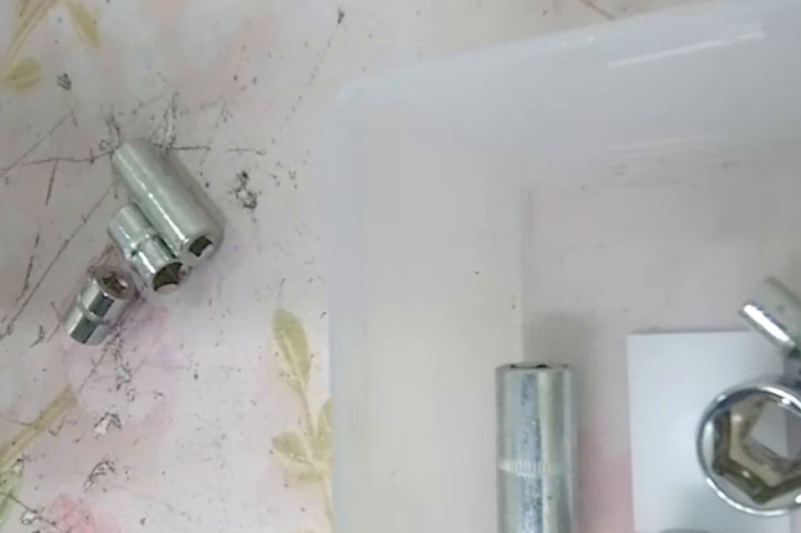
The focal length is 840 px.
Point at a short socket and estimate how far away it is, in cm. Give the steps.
Pixel: (138, 239)
Edge pixels: (115, 213), (171, 286)
Size in the image = sqrt((171 - 115)**2 + (286 - 213)**2) = 92 px
Actual size ~ 3.2 cm
Distance from the camera = focal length * actual size / size in the image = 840 * 3.2 / 92 = 29.2 cm
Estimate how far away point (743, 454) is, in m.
0.170
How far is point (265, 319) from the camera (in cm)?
27.8
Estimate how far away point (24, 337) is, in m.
0.360
